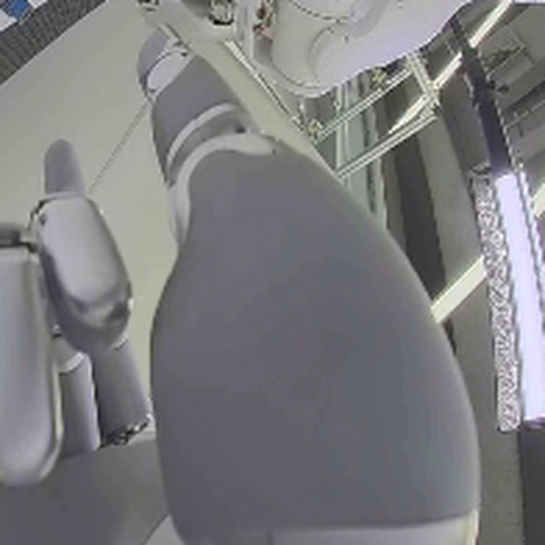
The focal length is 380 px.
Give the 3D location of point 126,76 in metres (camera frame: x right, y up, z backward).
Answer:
(-0.526, 0.590, -1.243)

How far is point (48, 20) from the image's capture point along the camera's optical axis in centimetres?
34.3

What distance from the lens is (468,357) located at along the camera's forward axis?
2.174 metres

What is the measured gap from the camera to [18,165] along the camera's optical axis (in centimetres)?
92.3

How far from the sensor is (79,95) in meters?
1.106

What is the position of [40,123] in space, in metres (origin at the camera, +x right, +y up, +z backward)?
(-0.726, 0.379, -0.990)

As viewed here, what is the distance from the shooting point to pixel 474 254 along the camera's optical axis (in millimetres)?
2299

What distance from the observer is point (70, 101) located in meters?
1.079

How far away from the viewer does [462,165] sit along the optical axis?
8.317 feet

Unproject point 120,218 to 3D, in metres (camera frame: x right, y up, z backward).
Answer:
(-0.553, 0.157, -1.294)

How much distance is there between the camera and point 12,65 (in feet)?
1.082

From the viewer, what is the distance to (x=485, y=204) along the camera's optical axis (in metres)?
0.662
